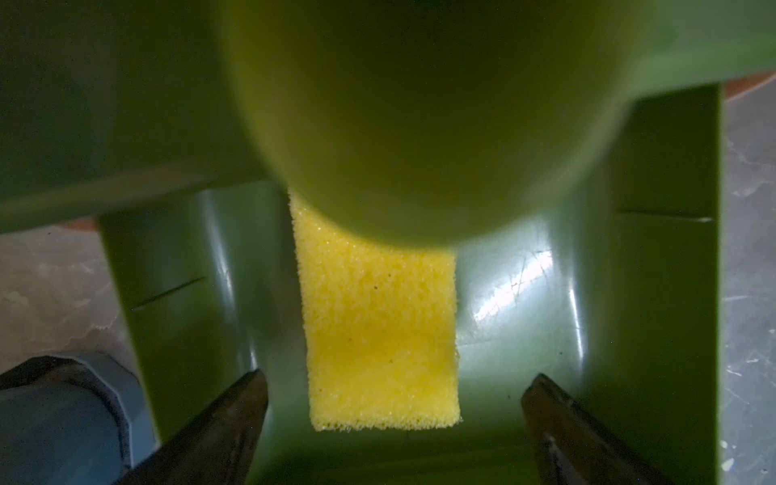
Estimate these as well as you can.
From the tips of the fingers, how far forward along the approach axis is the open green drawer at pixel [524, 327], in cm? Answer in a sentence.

I'd say 4.1 centimetres.

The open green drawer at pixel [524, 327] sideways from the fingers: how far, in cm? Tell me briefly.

Something like 6.9 centimetres to the right.

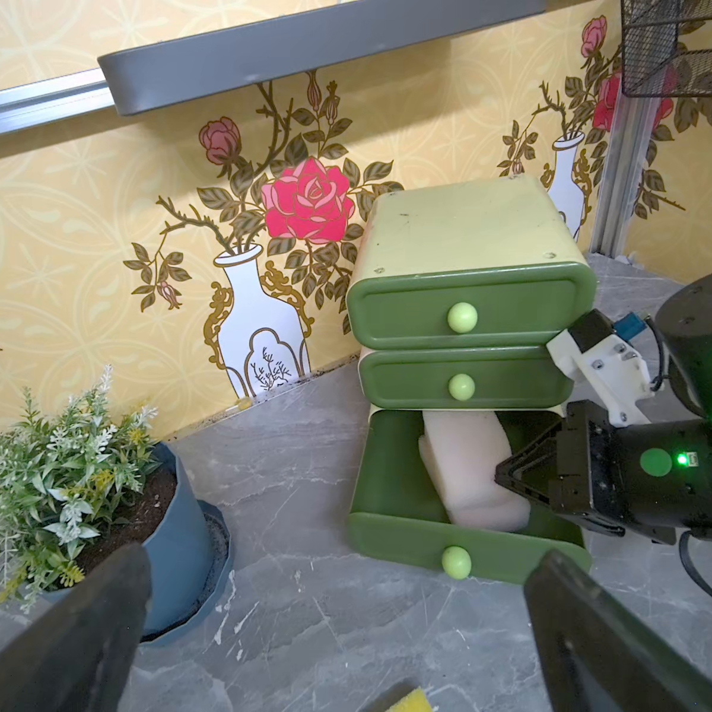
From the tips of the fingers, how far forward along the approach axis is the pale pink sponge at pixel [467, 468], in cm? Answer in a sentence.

I'd say 21.0 centimetres.

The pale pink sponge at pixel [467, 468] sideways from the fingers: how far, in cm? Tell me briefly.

Something like 12.2 centimetres to the right.

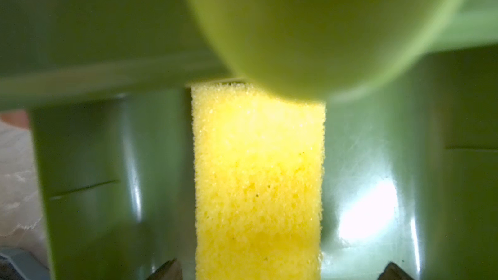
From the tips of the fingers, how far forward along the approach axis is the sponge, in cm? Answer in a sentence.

I'd say 2.0 centimetres.

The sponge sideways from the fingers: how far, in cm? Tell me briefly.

Something like 1.0 centimetres to the left.

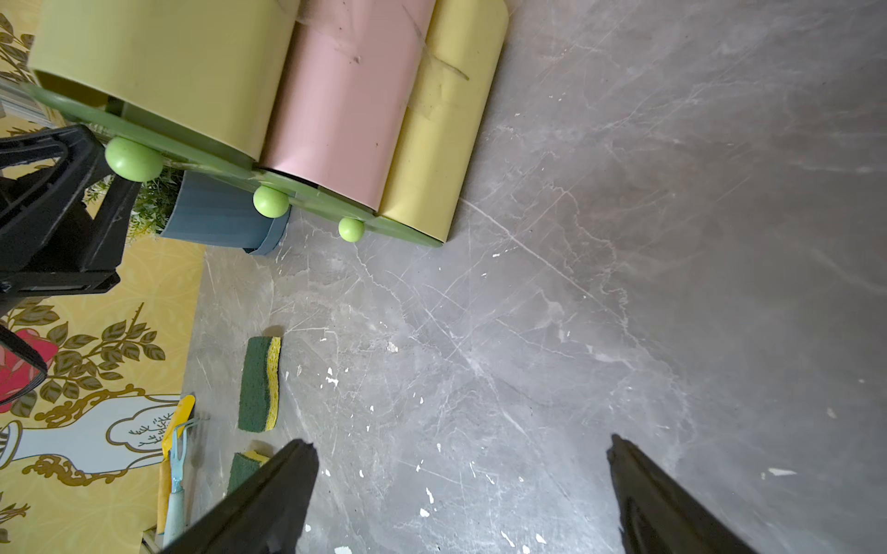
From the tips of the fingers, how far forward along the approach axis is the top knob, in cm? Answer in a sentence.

I'd say 9.5 centimetres.

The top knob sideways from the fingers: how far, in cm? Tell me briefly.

Something like 15.7 centimetres to the left.

